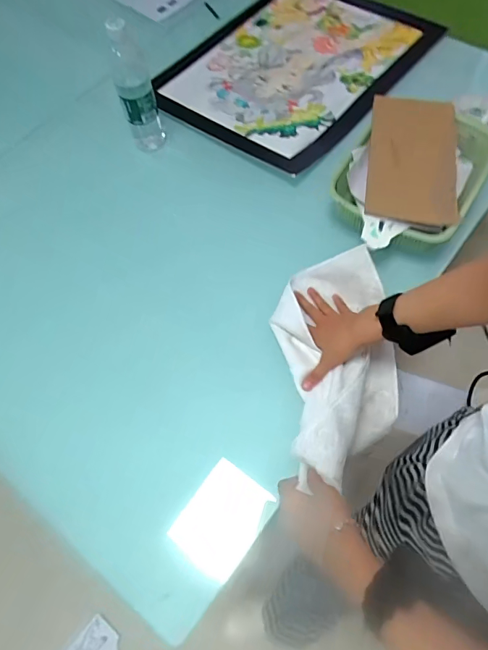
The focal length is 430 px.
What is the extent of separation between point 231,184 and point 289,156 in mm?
133

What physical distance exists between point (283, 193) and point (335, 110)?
0.272 m

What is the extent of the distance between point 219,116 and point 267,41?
344 mm

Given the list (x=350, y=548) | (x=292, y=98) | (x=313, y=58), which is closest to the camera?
(x=350, y=548)

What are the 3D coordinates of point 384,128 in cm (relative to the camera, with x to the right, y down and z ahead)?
(26.7, -37.2, 82.2)

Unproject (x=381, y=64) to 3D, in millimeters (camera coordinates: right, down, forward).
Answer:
(348, -661, 1101)

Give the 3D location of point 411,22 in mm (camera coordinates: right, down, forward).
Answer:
(459, -829, 1186)

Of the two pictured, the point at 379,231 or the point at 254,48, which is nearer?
the point at 379,231

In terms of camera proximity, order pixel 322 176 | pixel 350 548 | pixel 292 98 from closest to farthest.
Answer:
1. pixel 350 548
2. pixel 322 176
3. pixel 292 98

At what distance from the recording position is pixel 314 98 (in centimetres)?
97.2

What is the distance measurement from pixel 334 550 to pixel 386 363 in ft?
1.043

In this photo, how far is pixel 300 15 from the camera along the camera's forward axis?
3.944 feet

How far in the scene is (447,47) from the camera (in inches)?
45.92

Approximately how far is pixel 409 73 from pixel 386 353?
2.884 feet

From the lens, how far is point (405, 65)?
1.118 metres

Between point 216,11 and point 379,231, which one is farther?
point 216,11

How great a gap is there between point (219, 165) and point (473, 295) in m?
0.635

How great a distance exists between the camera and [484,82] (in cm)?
122.3

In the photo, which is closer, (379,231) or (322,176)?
(379,231)

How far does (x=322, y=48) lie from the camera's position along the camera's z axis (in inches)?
44.77

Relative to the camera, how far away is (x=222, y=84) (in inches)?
40.64

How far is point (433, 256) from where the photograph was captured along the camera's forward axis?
776mm

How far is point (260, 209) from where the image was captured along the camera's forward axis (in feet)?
3.065
